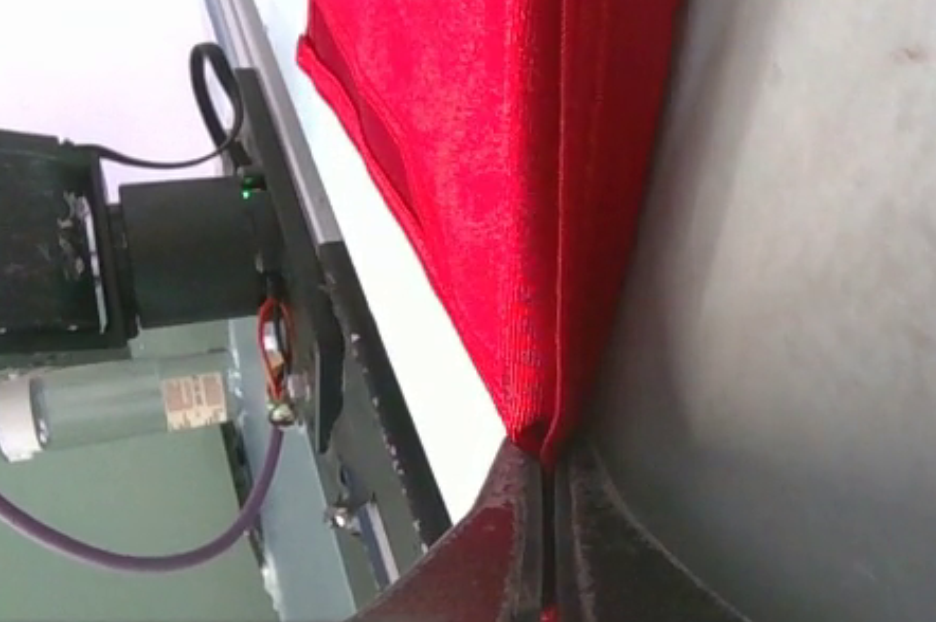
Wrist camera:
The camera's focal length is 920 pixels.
Input: What distance along the pointing axis separates the jaws from the red cloth at pixel (x=524, y=189), in metres?
Output: 0.014m.
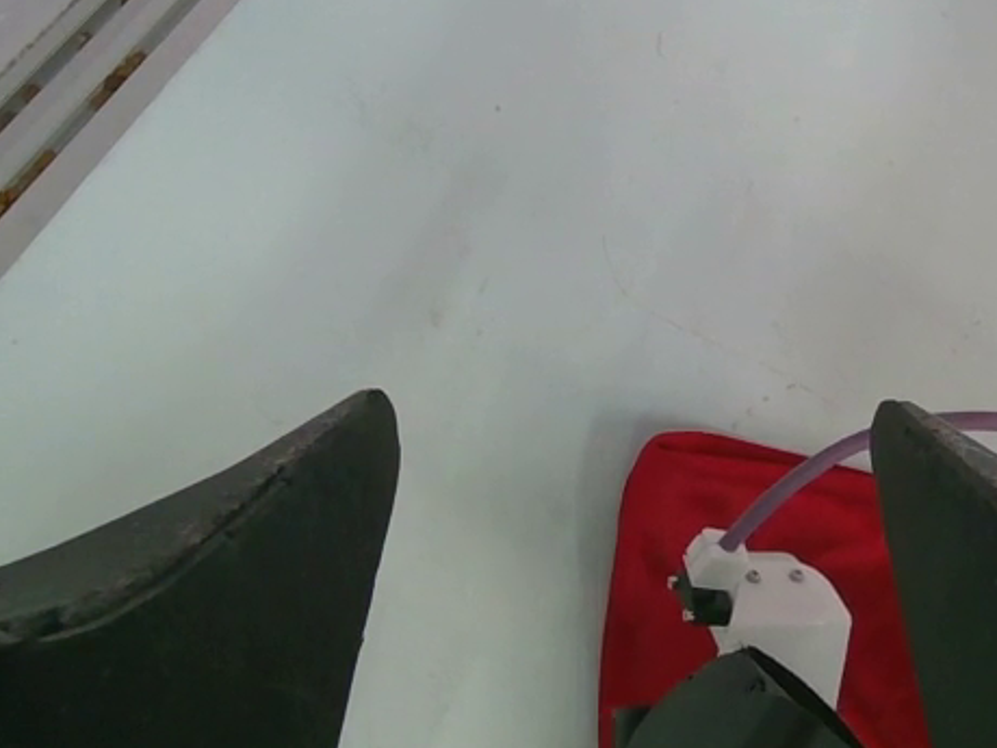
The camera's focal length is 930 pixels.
Input: What distance along the pointing axis separates the jaws from the red cloth at pixel (x=698, y=478), in metres?
Output: 0.167m.
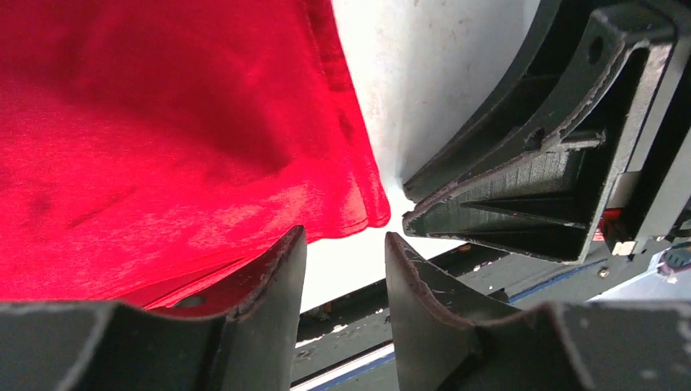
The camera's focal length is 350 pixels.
Input: What distance along the pointing axis separates the jaws from the red cloth at pixel (x=186, y=142), in metres?
Output: 0.030m.
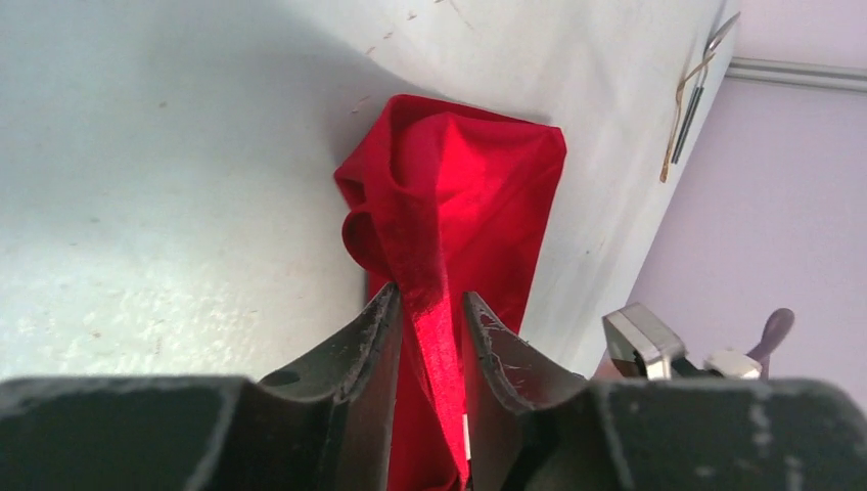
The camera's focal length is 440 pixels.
Input: What distance along the pointing axis separates the jaws from the red cloth at pixel (x=453, y=174), in metres?
Output: 0.087m.
